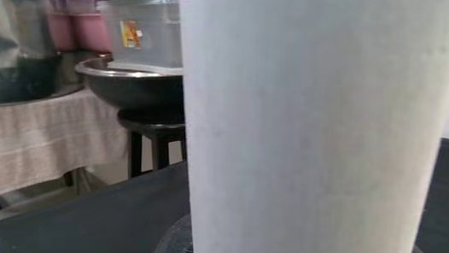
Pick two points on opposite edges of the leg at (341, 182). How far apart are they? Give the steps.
True size ≈ 4.1 cm
Edge pixels: (189, 182), (429, 182)
Size in the image = 429 - 189 = 240 px
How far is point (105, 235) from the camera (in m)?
0.32
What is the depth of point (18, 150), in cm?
78.8
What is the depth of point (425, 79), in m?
0.05
